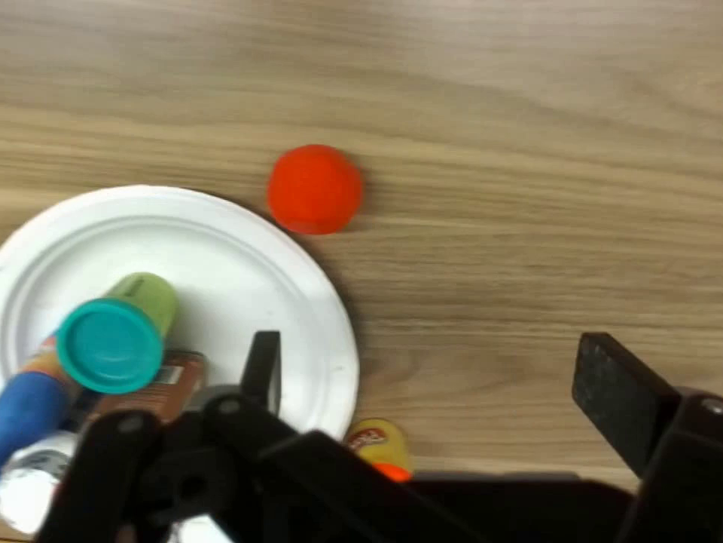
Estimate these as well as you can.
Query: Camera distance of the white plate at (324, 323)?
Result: 299 millimeters
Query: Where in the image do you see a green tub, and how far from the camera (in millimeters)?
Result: (112, 342), 261 millimeters
